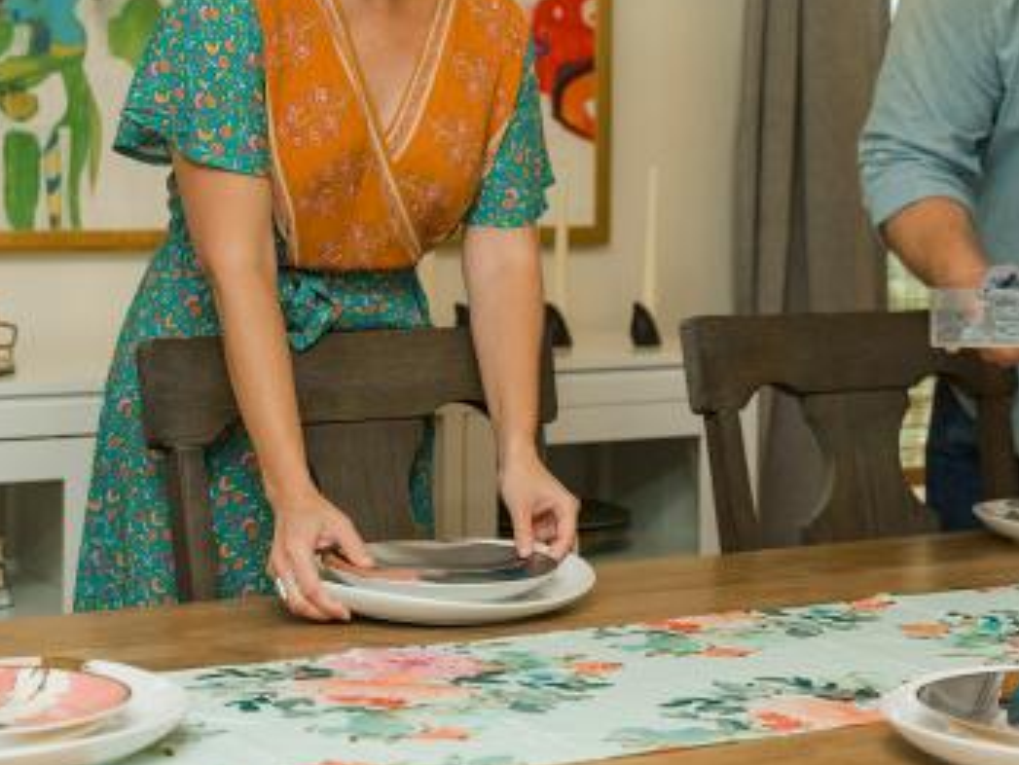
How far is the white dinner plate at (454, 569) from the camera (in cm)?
206.8
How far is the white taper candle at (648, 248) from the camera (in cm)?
369.5
